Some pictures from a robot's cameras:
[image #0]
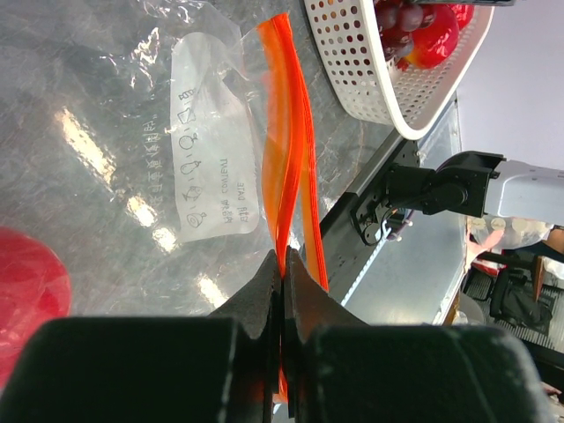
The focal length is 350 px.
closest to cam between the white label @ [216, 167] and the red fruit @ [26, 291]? The red fruit, I think.
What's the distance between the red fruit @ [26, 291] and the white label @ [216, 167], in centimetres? I'd say 16 cm.
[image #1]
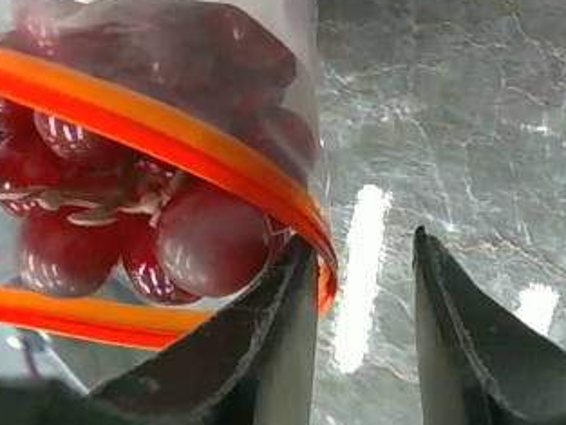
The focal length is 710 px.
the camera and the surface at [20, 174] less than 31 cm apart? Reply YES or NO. YES
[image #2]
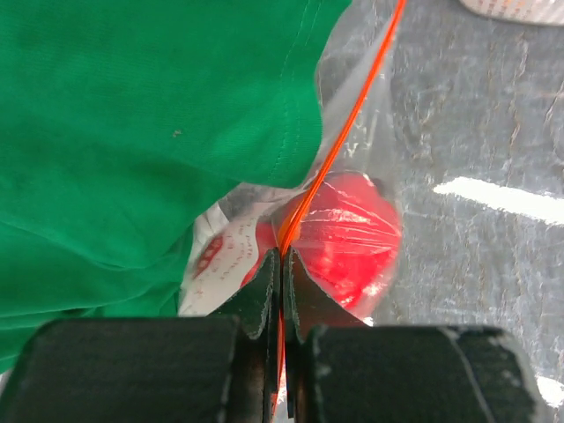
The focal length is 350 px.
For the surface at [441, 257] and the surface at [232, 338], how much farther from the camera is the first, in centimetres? I'd say 32 cm.
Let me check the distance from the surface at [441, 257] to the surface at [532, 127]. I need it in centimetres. 16 cm
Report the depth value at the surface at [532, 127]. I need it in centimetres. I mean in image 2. Its depth is about 34 cm.
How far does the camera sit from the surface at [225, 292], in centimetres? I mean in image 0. 33 cm, roughly.
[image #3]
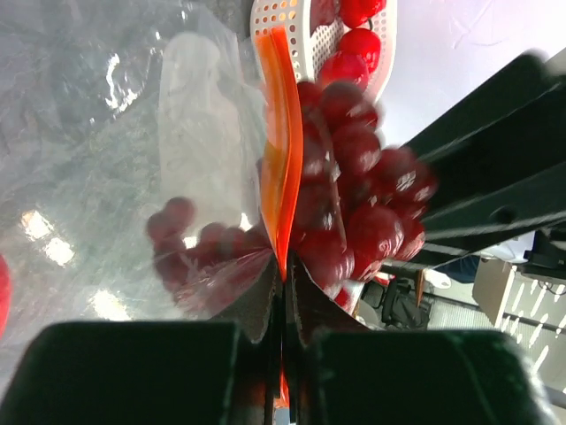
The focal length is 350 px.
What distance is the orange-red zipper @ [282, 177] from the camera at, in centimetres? Its depth is about 13 cm.
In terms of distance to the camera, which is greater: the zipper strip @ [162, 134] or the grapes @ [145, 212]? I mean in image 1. That's the grapes.
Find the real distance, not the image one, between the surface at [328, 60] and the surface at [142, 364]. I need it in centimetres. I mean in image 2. Best guess: 42 cm.
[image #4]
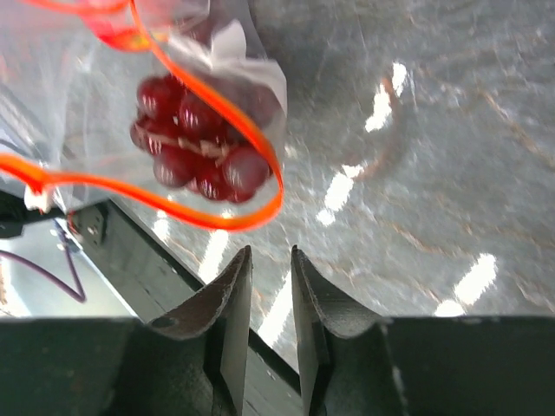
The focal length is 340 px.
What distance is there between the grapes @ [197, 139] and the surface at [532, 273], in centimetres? Somewhere around 18 cm.
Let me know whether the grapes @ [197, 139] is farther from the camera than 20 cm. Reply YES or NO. NO
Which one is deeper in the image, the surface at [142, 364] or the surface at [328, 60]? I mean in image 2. The surface at [328, 60] is deeper.
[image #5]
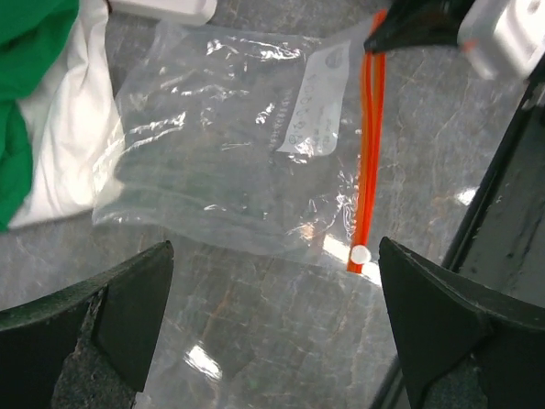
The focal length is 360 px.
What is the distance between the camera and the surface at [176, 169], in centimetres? The camera is 39 cm from the surface at [176, 169].
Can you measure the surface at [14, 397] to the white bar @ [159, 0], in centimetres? That's roughly 46 cm.
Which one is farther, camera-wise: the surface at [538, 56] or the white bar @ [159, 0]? I'd go with the white bar @ [159, 0].
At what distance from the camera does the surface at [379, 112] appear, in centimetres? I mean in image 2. That's 38 cm.
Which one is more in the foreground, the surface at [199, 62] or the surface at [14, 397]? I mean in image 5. The closer one is the surface at [14, 397].
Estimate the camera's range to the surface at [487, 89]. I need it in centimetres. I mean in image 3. Roughly 16 cm.
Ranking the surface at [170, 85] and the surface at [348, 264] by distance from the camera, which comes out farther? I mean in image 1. The surface at [348, 264] is the farther one.
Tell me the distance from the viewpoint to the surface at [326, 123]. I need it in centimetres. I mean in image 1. Depth: 23 cm.
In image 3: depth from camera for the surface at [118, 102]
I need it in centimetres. The surface at [118, 102] sits about 27 cm away.
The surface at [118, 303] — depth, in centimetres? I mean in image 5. 10 cm, roughly.
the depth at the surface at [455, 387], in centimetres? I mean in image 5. The camera is 8 cm from the surface at [455, 387].
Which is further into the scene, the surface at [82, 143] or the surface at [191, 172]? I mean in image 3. The surface at [191, 172].
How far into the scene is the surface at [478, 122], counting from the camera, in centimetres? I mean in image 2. 35 cm or so.
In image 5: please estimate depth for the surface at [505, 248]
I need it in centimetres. Roughly 41 cm.
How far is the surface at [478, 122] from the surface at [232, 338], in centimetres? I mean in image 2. Straight line: 39 cm.
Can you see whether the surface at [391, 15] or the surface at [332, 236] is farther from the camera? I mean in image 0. The surface at [332, 236], by depth.
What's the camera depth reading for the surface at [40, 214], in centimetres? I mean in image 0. Roughly 21 cm from the viewpoint.
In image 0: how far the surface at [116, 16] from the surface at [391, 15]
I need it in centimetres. My estimate is 24 cm.
